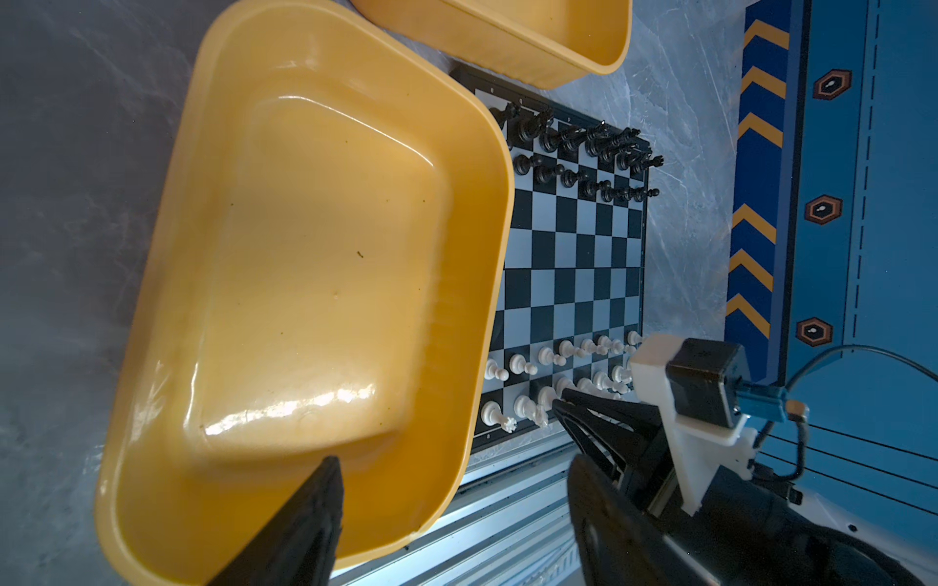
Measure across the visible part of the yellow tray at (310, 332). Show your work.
Physical size ≈ 16.2 cm
Opposite edges: (145, 273), (487, 347)
Size in the image = √((487 - 145)² + (347 - 273)²) = 350 px
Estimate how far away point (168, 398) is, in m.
0.16
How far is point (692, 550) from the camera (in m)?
0.19
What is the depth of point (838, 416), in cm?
54.8
